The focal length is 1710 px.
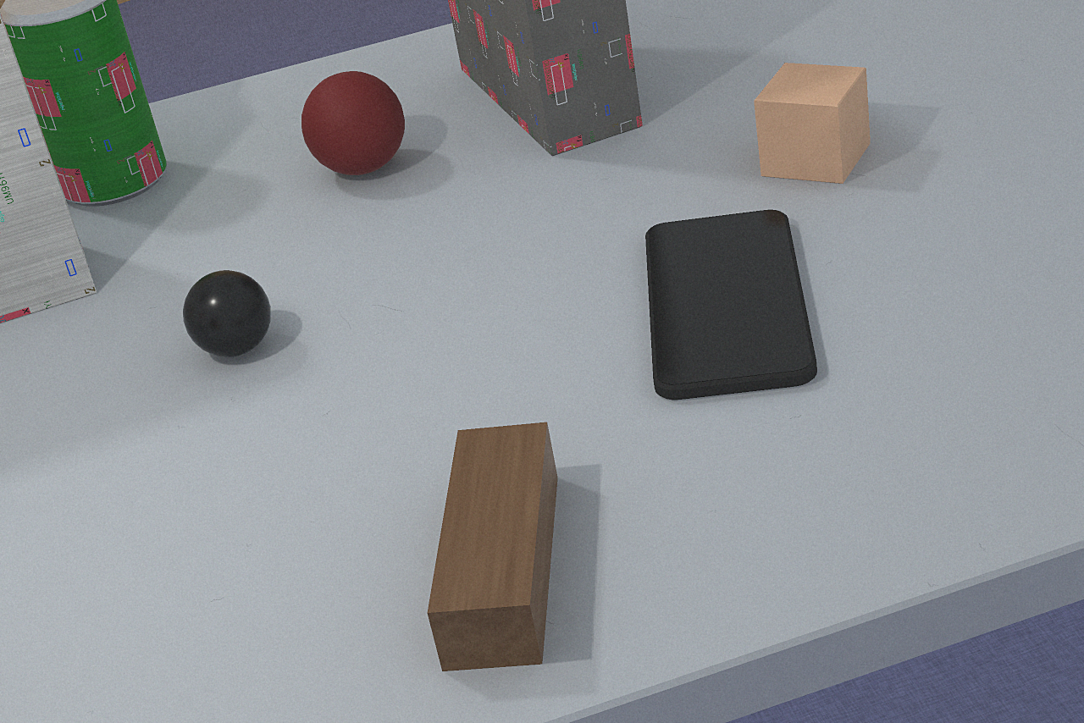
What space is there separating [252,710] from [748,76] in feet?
1.79

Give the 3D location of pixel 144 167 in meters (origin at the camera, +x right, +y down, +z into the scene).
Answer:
(-0.236, -0.115, 1.014)

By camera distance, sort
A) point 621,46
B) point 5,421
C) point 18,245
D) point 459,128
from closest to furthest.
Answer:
point 5,421
point 18,245
point 621,46
point 459,128

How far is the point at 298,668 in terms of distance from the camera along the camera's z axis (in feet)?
2.14

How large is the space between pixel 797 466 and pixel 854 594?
0.08 metres

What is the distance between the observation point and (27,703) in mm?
660

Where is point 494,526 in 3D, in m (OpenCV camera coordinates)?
(-0.018, 0.063, 0.659)

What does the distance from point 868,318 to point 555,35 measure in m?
0.26

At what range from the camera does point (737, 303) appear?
804 millimetres

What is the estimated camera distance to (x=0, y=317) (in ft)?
3.00

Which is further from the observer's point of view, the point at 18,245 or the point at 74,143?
the point at 74,143

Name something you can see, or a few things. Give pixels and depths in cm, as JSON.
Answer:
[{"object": "ball", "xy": [352, 123], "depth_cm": 95.8}]

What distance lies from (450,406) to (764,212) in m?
0.20

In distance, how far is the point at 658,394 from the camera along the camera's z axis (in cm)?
76.3

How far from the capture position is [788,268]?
0.82 metres

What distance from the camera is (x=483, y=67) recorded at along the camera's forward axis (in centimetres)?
105.1

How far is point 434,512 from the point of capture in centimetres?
72.0

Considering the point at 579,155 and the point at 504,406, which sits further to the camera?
the point at 579,155
